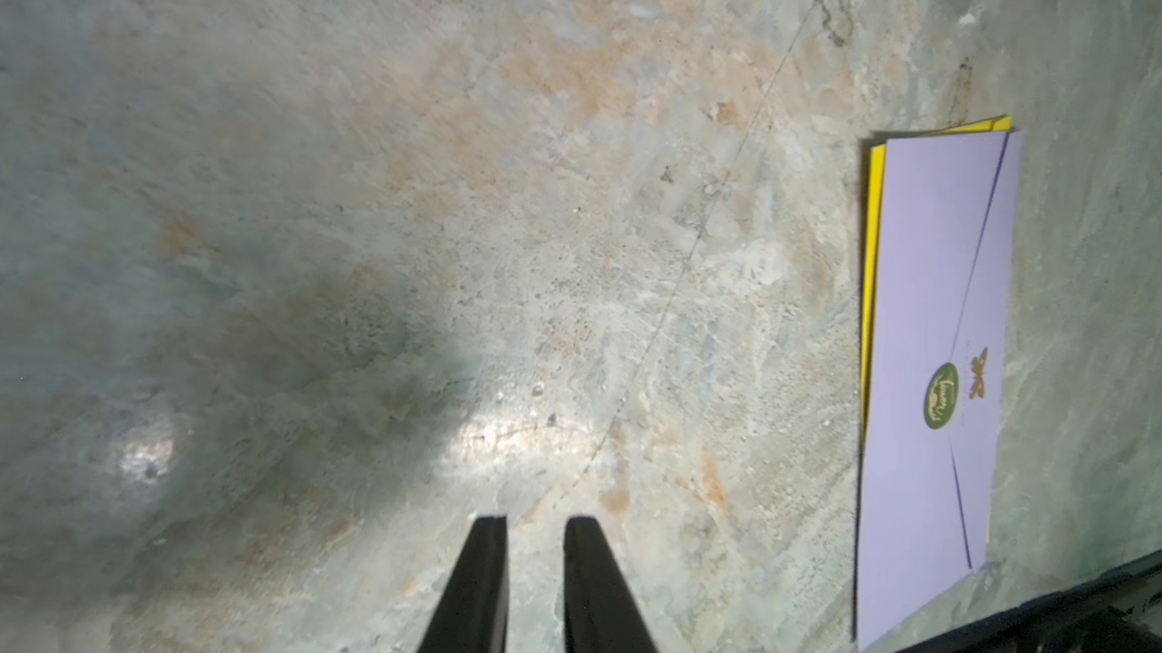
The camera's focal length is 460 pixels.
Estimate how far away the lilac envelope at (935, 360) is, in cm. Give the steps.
True span ≈ 22.5 cm
Edge pixels: (915, 611), (954, 134)
Span in the image = √((954 − 915)² + (611 − 134)²) = 479 px
Depth = focal length × true span ÷ span in the image = 460 × 22.5 ÷ 479 = 21.6 cm
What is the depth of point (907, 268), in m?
0.193
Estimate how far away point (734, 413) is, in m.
0.168
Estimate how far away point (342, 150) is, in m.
0.107
